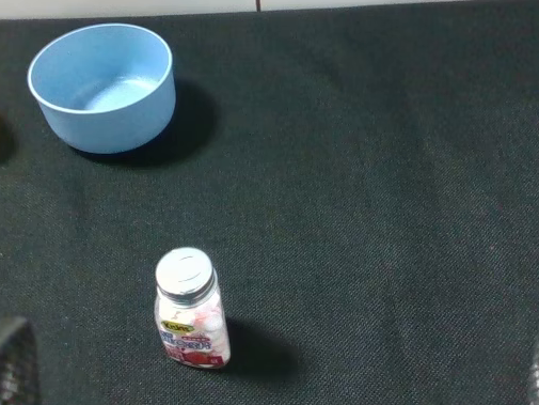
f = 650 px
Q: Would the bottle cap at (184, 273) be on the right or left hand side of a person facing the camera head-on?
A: Right
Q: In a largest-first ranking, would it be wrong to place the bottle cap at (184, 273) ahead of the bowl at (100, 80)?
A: Yes
